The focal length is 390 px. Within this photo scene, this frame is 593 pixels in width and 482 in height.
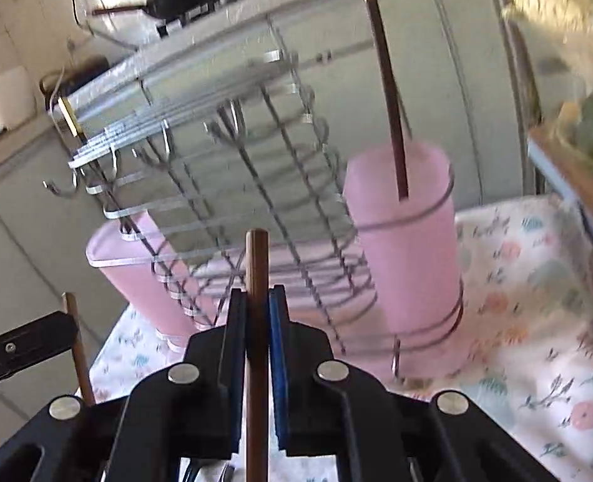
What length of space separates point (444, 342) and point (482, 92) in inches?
31.96

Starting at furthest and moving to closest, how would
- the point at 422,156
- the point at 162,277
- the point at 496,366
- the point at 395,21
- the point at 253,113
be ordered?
1. the point at 253,113
2. the point at 395,21
3. the point at 162,277
4. the point at 496,366
5. the point at 422,156

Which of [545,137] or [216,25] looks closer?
[545,137]

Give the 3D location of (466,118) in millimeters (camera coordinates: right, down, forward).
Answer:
(441, -300, 881)

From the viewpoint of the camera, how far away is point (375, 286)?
0.24 metres

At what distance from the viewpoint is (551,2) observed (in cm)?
27.6

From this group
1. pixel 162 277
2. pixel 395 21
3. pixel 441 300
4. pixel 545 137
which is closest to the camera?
pixel 441 300

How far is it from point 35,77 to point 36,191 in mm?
995

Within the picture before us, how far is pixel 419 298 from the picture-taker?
0.22 m

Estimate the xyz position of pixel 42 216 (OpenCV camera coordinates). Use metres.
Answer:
(-0.733, -0.057, 0.943)

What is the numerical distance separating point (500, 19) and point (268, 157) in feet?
2.42

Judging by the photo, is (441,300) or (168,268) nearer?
(441,300)

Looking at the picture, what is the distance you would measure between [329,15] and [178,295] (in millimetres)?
748

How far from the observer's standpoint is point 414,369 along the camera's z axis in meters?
0.25

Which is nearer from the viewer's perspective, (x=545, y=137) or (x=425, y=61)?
(x=545, y=137)

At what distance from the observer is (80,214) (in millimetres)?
1095

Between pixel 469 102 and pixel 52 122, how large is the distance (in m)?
1.22

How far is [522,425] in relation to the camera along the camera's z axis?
204 mm

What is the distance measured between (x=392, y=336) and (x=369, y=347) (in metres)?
0.02

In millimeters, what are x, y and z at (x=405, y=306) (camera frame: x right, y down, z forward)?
(67, 41, 228)

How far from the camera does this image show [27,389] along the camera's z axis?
30.47 inches

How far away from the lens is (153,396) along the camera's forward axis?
7.2 centimetres

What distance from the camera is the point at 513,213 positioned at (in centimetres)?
33.5
